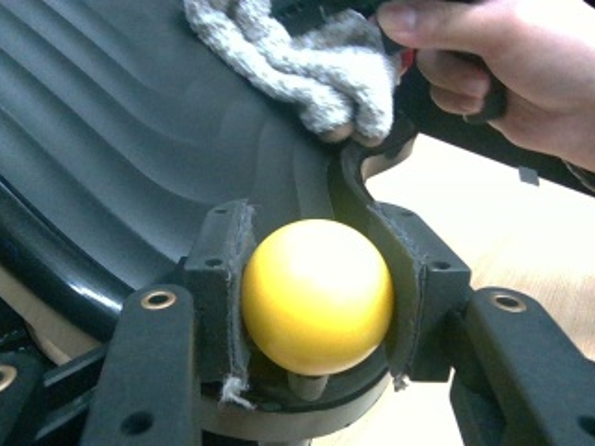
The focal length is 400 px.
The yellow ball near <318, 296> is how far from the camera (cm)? About 8.0 cm.
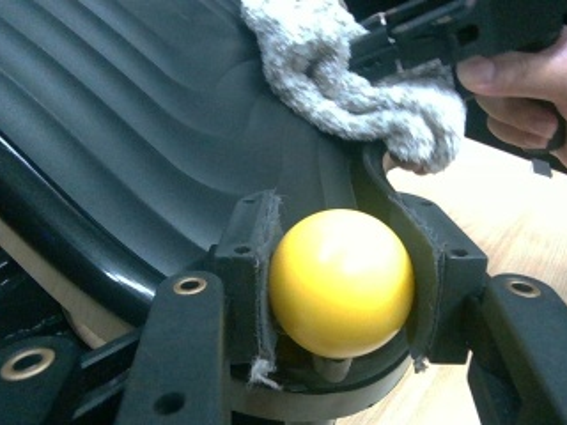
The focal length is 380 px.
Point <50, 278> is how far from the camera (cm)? About 9.1 cm.
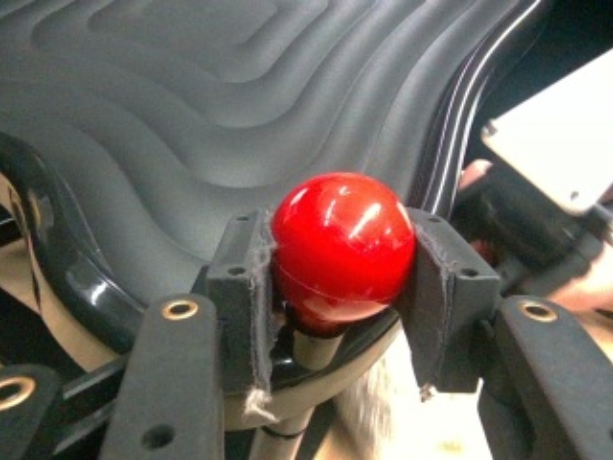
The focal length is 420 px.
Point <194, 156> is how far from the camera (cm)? About 17.4 cm.
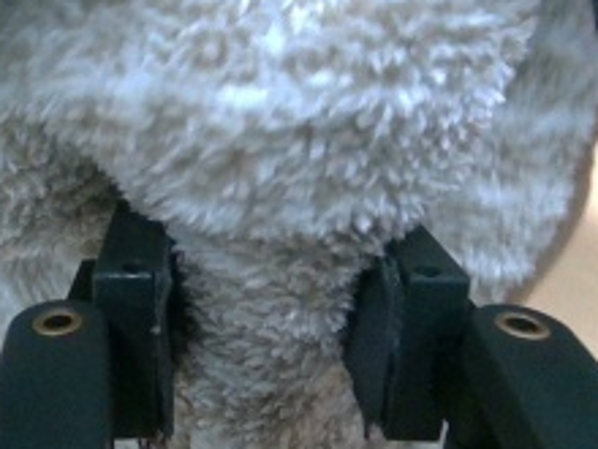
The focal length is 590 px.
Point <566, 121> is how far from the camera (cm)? About 12.3 cm.
